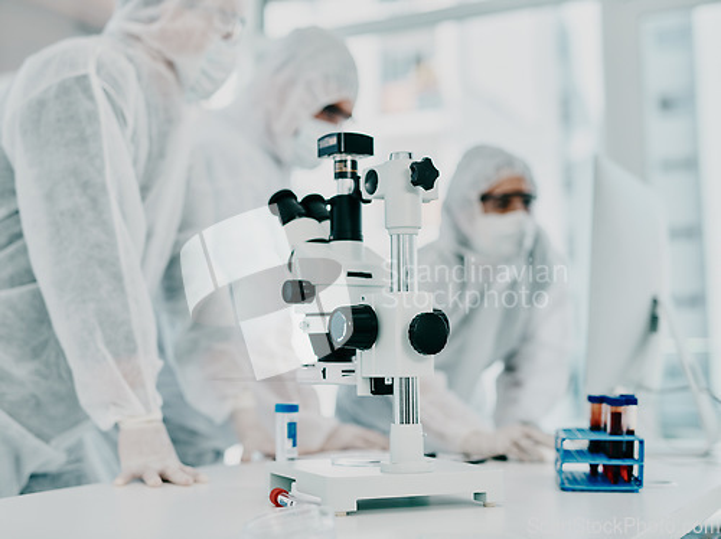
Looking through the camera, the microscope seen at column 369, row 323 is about 4.8 ft away.
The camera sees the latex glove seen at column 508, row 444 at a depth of 6.6 ft.
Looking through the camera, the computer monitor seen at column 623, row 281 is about 6.4 ft away.
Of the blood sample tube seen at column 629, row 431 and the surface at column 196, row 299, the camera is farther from the surface at column 196, row 299.
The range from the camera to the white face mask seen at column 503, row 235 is 8.1 ft.
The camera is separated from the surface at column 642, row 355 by 6.6 ft.
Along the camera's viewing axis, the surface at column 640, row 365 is 6.6 ft out.
